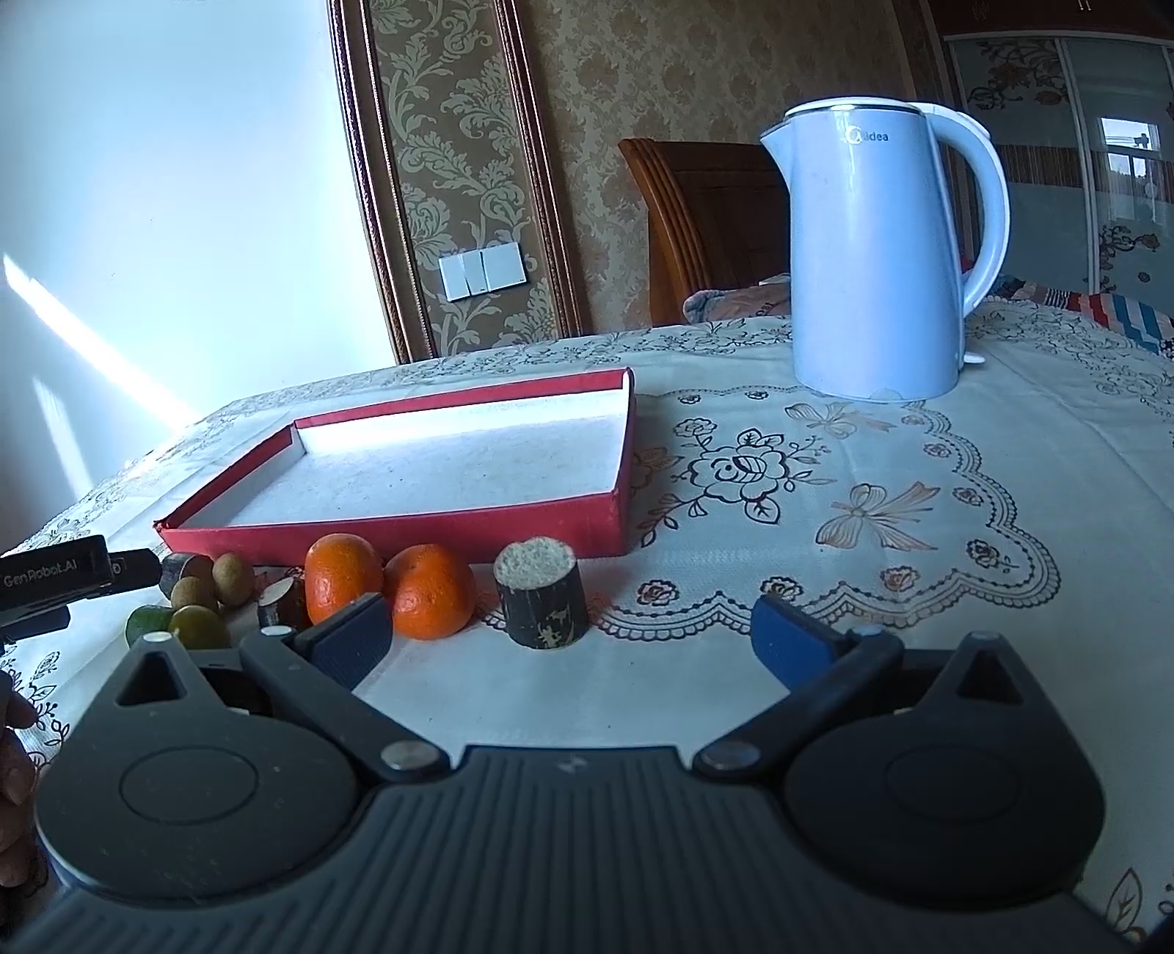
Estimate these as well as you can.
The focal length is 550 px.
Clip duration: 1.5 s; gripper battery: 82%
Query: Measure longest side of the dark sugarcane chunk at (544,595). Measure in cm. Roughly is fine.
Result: 4
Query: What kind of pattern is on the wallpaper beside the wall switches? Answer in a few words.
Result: A leafy floral pattern
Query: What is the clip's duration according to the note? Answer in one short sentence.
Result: The clip's duration is 1.5 s.
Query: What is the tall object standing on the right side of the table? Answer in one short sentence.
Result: It is a light-coloured electric kettle.
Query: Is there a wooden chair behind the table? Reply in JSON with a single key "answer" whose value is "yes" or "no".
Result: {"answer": "yes"}
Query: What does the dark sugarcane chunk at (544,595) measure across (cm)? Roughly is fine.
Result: 3
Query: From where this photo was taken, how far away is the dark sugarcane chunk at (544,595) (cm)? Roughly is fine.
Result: 17
